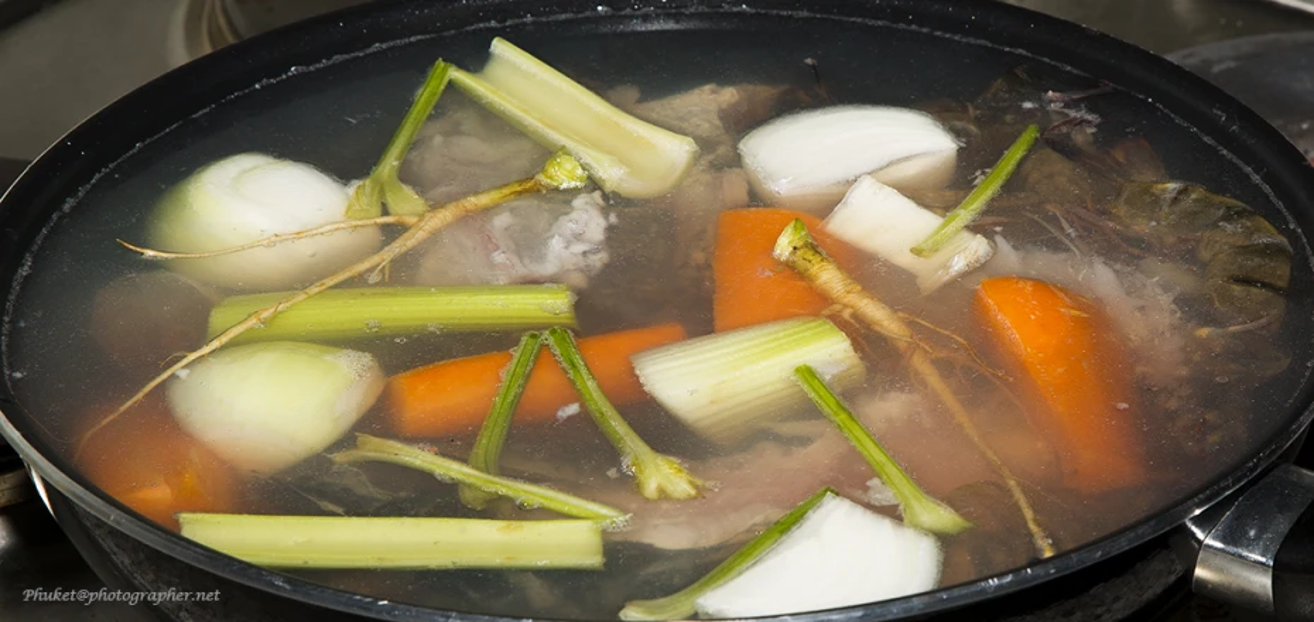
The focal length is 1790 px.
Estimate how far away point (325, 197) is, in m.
0.560
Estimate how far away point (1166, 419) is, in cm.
48.8
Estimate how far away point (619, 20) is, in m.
0.655
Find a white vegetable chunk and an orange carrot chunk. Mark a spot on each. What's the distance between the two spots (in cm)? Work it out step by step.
White vegetable chunk: pixel (255, 218), depth ≈ 54.7 cm
Orange carrot chunk: pixel (543, 392), depth ≈ 49.8 cm
Offset across the image ≈ 10.5 cm
Depth offset = 54.7 − 49.8 = 4.9 cm
Distance = √(offset across the image² + depth offset²) = √(10.5² + 4.9²) = 11.6 cm
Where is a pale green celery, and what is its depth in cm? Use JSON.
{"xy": [399, 542], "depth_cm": 45.4}
